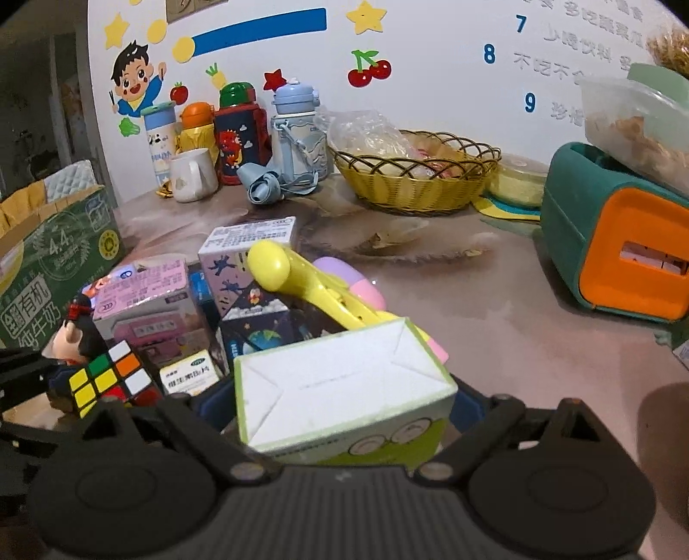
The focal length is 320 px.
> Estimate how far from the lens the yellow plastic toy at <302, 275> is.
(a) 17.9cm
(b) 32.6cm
a
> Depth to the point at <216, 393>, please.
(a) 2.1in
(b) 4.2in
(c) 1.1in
b
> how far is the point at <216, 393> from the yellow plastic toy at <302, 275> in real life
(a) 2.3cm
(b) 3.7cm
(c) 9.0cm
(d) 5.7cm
c
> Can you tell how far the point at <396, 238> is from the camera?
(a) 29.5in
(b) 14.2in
b
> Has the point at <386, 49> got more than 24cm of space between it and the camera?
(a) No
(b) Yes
b
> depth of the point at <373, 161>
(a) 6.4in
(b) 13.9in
b
